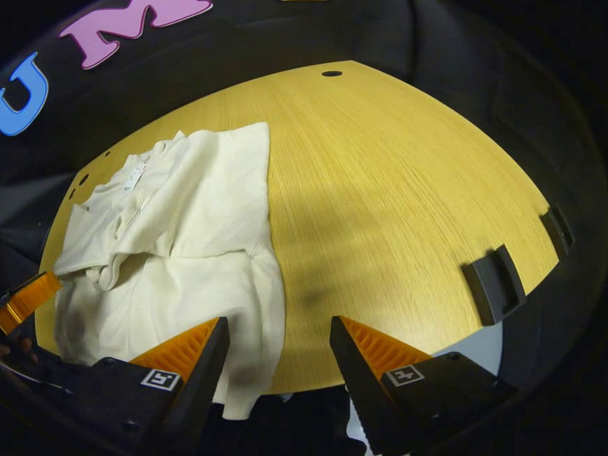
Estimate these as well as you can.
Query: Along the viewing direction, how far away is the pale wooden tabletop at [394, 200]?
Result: I'd say 23.9 centimeters.
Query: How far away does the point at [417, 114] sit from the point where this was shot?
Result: It's roughly 31.8 centimeters from the lens.
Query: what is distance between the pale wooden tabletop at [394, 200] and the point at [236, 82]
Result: roughly 63.5 centimeters
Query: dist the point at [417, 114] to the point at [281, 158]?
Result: roughly 27.0 centimeters
